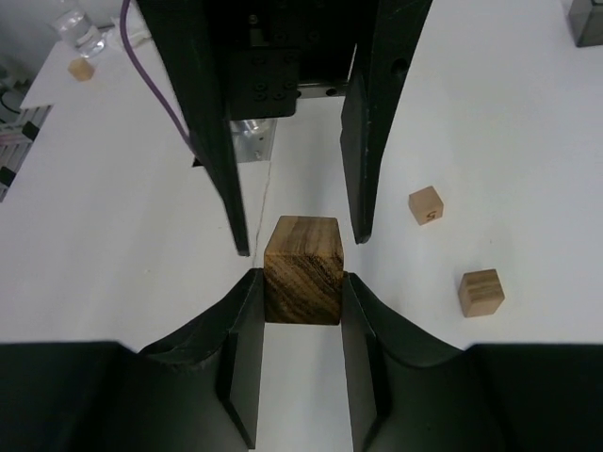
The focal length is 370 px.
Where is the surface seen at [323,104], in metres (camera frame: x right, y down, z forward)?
(0.024, -0.195, 0.575)

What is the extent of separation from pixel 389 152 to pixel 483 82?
171 millimetres

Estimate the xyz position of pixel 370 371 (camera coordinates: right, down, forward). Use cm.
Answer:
(1.3, 3.0, 7.8)

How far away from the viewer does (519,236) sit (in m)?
0.411

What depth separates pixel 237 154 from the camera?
0.558 m

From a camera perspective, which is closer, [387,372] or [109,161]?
[387,372]

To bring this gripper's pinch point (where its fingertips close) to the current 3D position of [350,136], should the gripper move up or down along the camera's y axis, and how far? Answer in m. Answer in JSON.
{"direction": "up", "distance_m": 0.067}

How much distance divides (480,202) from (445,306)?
135mm

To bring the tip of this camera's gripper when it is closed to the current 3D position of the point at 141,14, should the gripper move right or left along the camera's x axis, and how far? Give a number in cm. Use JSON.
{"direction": "left", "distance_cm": 5.3}

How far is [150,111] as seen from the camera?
67.1 cm

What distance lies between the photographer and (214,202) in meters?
0.534

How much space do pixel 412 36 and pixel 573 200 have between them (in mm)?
379

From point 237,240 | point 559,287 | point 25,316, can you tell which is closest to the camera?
point 237,240

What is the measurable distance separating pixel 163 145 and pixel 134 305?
27.4 centimetres

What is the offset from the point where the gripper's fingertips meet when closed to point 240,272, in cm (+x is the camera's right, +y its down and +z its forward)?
(-8.4, 3.2, 32.5)

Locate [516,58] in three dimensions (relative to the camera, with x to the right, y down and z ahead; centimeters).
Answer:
(29.7, -24.5, 52.2)

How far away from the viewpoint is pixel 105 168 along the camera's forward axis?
63.1 centimetres

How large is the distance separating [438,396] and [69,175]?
75.2cm

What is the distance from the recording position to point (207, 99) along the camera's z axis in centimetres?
14.3

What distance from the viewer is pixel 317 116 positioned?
1.857 ft

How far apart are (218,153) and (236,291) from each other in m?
0.063

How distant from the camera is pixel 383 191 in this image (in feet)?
1.571

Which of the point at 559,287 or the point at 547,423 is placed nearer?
the point at 547,423

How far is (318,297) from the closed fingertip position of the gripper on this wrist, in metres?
0.012

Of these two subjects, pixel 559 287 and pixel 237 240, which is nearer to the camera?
pixel 237 240

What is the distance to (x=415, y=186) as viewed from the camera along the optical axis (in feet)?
1.545

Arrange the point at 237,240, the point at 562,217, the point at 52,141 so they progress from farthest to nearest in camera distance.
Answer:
the point at 52,141 → the point at 562,217 → the point at 237,240
